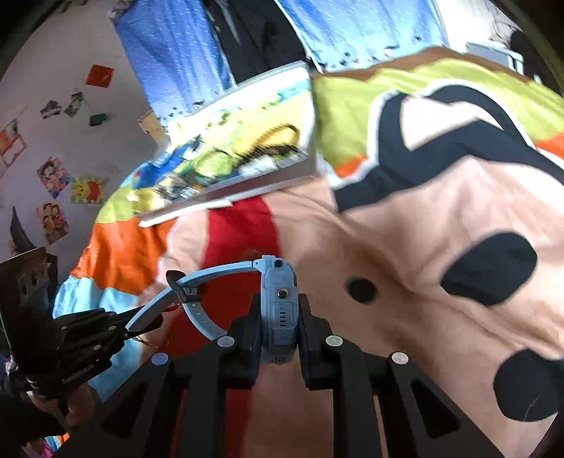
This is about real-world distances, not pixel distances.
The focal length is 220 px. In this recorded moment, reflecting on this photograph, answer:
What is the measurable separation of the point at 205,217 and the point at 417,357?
0.30 metres

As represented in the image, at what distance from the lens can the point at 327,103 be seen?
0.25 meters

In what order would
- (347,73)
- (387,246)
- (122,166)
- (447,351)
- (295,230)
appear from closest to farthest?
(447,351) < (387,246) < (295,230) < (347,73) < (122,166)

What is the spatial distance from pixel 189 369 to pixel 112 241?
544 mm

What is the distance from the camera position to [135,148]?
5.939 feet

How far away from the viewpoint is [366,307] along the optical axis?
0.15 meters

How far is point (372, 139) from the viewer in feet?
0.68

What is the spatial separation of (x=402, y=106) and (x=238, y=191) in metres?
0.23

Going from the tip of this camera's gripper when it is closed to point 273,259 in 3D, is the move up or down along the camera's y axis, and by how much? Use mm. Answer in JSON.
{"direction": "up", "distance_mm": 29}

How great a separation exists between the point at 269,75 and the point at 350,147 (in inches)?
9.29

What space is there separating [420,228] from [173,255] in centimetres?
32.0

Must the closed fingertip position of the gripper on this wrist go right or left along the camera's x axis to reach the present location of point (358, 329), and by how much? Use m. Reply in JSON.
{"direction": "right", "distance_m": 0.057}

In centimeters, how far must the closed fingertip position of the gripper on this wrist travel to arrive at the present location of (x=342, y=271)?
8.0

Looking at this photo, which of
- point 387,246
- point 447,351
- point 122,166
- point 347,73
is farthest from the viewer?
point 122,166

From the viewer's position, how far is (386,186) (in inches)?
7.94

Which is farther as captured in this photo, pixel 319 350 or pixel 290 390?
pixel 290 390

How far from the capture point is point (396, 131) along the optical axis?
7.43 inches

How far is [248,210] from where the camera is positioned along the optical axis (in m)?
0.29

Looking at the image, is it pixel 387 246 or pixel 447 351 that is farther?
pixel 387 246

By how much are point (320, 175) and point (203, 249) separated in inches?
7.16

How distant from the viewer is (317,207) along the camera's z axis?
0.781 ft

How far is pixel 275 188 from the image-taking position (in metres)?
0.26

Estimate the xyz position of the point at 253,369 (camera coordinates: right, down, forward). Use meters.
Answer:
(-0.009, 0.045, 0.068)

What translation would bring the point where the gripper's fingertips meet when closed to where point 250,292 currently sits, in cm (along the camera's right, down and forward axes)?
(-3.1, 1.3, 9.2)

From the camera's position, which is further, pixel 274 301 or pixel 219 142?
pixel 219 142

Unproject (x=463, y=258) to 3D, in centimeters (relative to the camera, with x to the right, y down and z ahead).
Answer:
(15.2, 1.1, 12.9)

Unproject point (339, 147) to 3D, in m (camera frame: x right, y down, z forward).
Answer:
(0.073, -0.117, 0.233)
